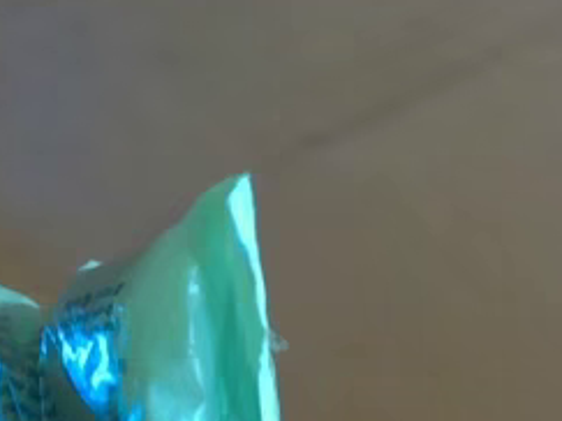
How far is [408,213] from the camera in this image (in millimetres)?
286

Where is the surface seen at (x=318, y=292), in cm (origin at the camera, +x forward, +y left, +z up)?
(30.1, -1.4, -3.3)

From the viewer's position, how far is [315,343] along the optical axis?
310 mm

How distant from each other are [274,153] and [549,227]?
104 mm

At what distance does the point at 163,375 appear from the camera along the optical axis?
74 millimetres

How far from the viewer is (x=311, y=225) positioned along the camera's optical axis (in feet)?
0.948

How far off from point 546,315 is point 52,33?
21.4 centimetres

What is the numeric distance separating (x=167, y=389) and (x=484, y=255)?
23.5 cm

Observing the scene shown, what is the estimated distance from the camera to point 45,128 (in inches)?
10.89

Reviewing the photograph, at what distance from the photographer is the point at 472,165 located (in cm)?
27.8

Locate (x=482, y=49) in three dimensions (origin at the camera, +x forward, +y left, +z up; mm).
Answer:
(261, -65, 52)

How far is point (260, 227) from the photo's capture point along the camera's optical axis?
29.0 centimetres

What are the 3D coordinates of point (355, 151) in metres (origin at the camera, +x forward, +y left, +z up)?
(0.277, -0.025, 0.021)

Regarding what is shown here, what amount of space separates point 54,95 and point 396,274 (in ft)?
0.478

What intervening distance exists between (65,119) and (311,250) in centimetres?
10.5

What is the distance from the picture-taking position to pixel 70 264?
0.980 ft

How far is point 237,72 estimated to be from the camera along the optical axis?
0.876 feet
